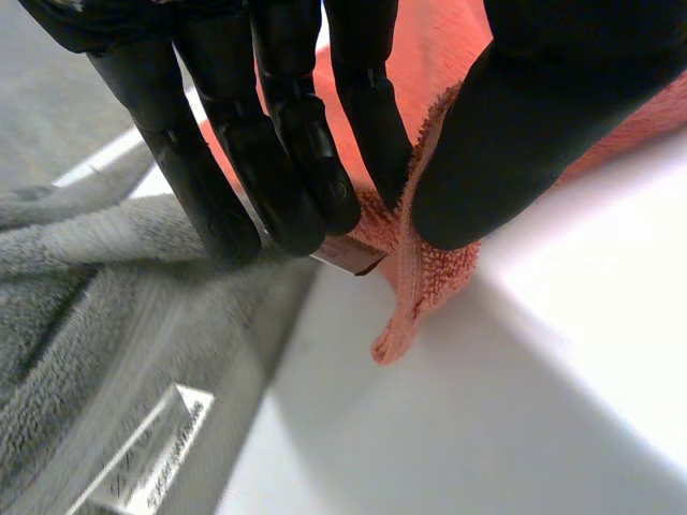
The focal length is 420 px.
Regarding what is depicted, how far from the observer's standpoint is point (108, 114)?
61.3 centimetres

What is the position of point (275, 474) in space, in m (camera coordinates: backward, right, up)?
(-0.138, -0.023, -0.070)

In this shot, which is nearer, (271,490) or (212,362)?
(271,490)

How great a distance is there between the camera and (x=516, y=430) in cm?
11.9

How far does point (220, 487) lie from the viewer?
0.141 meters

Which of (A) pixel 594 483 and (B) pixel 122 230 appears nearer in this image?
(A) pixel 594 483

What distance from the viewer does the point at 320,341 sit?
16.5 cm

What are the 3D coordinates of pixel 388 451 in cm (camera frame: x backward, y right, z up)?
(-12.8, 1.3, -5.8)

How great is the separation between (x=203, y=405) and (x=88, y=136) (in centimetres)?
60.5

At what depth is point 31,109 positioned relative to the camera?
1.883 feet

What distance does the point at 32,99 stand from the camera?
1.867ft

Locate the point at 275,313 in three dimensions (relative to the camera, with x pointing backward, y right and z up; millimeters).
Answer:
(-181, -30, -23)

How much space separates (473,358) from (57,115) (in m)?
0.679

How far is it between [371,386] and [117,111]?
0.640m

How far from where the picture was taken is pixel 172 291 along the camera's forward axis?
0.211 m

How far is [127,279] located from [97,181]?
0.204m

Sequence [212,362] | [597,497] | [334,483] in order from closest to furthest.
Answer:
[597,497] → [334,483] → [212,362]

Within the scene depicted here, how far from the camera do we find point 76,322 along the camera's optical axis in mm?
198

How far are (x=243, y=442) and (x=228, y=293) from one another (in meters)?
0.074

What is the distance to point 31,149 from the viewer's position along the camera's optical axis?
596 mm

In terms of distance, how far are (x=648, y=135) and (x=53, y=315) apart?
10.86 inches

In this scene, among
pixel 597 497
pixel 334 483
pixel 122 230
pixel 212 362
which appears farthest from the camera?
pixel 122 230

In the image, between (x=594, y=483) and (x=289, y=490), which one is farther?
(x=289, y=490)
